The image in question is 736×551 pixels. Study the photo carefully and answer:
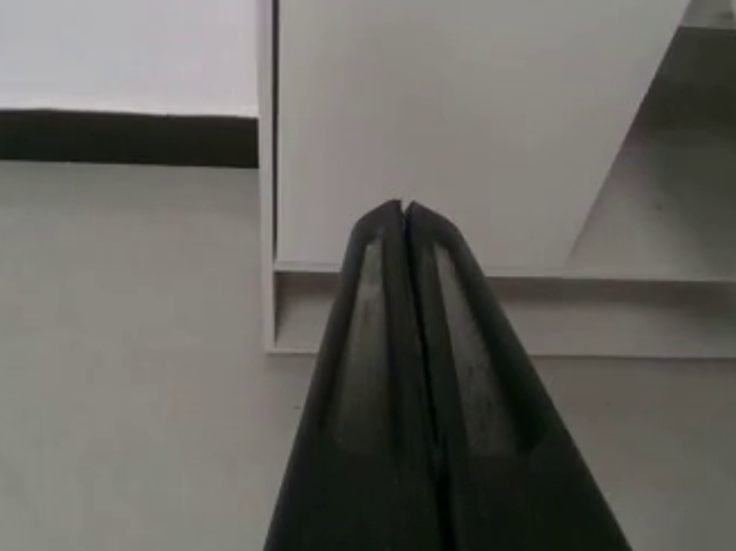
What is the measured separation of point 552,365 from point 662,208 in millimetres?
143

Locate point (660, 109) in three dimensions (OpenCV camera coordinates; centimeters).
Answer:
(22.8, -13.1, 58.0)

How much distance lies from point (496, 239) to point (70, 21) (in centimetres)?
34.5

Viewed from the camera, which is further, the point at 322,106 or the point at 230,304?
the point at 230,304

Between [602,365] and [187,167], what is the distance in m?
0.373

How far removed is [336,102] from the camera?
35.8cm

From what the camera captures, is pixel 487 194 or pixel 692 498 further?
pixel 692 498

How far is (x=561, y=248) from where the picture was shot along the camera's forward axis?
462 millimetres

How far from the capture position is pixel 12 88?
562mm

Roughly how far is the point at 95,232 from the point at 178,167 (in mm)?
90

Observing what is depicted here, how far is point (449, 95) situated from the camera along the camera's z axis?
360 millimetres

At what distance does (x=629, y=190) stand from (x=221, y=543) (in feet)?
1.204

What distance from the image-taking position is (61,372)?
0.516 m

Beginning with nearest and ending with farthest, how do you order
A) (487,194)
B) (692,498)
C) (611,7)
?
1. (611,7)
2. (487,194)
3. (692,498)

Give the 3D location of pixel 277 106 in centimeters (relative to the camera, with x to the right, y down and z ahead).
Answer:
(-4.5, -8.3, 35.8)

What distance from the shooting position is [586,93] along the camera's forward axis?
1.200ft

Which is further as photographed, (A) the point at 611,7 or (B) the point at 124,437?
(B) the point at 124,437

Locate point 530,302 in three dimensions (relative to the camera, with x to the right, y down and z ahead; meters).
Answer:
(0.125, 0.020, 0.577)

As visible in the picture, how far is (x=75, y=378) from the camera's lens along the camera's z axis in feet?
1.687

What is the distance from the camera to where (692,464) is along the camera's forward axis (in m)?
0.540

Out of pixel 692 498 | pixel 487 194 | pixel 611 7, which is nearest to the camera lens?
pixel 611 7

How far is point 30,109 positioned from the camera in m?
0.575

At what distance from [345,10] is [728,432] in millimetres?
433
